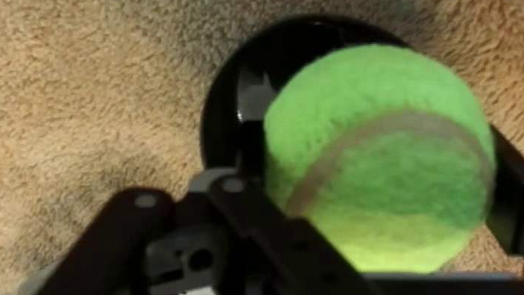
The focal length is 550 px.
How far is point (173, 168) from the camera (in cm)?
21.5
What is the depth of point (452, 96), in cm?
13.8
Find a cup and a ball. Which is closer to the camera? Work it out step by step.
Cup: pixel (297, 42), depth ≈ 17.5 cm
Ball: pixel (379, 159), depth ≈ 13.0 cm
Compare the depths: 13.0 < 17.5
Answer: ball
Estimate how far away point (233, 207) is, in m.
0.114
